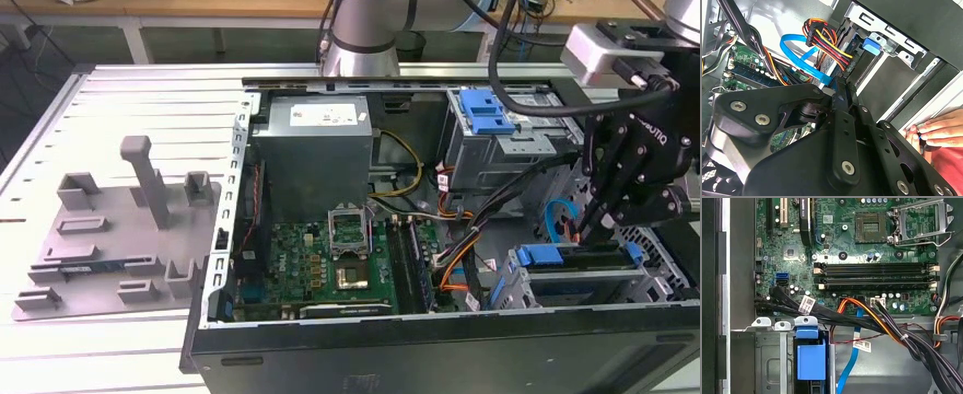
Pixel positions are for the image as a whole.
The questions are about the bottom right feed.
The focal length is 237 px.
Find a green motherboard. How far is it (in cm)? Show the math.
Pixel: (855, 233)
Edges: (756, 247), (936, 247)
Apparent size = 936 − 756 = 180 px
Physical size ≈ 24.4 cm
Depth = focal length × physical size / apparent size = 237 × 24.4 / 180 = 32.1 cm
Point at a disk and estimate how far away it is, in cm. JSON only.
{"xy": [811, 358], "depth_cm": 17.9}
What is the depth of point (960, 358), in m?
0.241
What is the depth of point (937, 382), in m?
0.218
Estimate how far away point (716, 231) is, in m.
0.172
